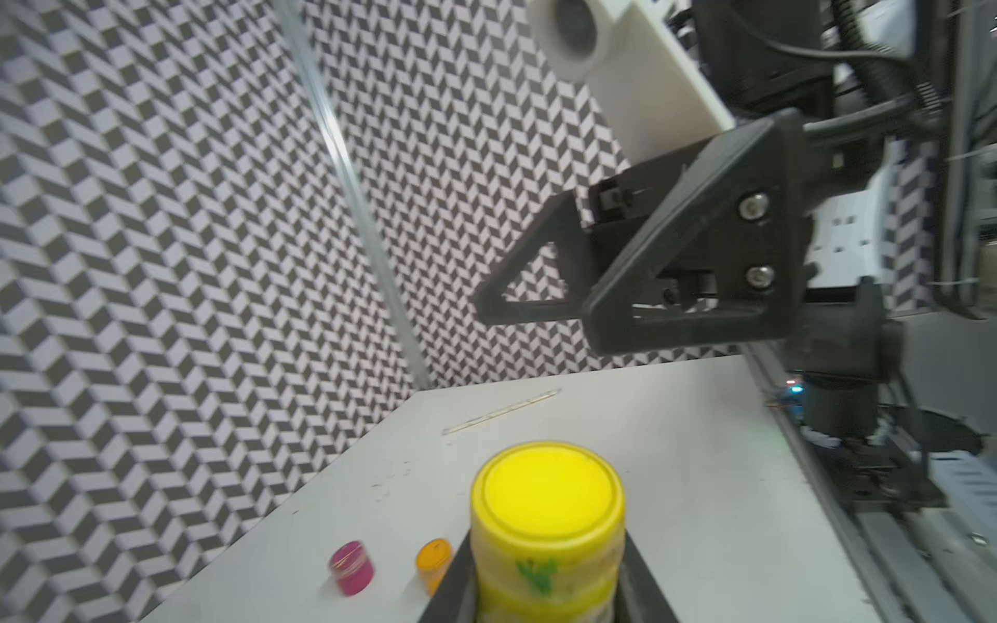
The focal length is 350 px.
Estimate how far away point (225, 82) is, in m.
0.555
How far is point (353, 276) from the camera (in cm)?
74.4
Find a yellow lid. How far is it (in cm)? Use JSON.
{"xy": [548, 488], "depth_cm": 7.4}
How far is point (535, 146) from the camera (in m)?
0.640
